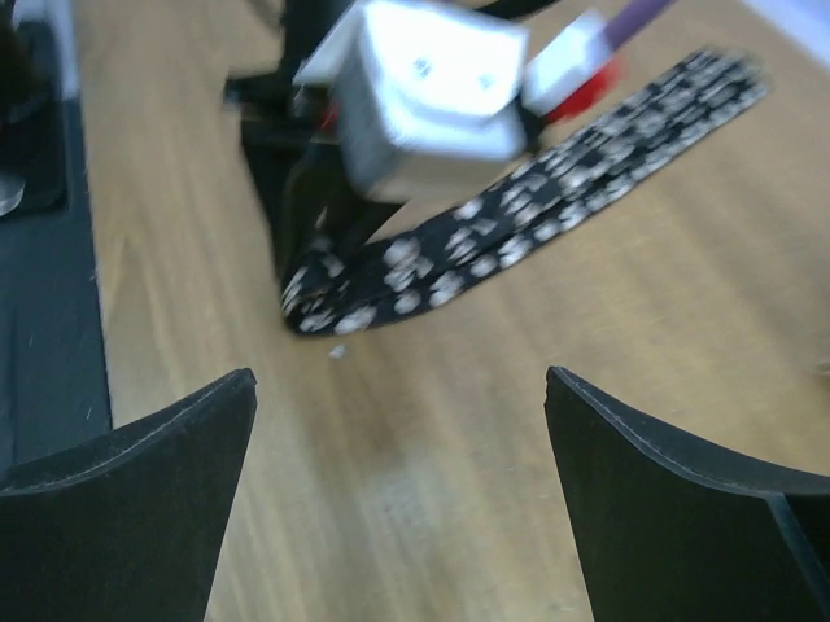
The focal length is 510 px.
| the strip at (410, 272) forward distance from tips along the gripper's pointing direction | 13.2 cm |
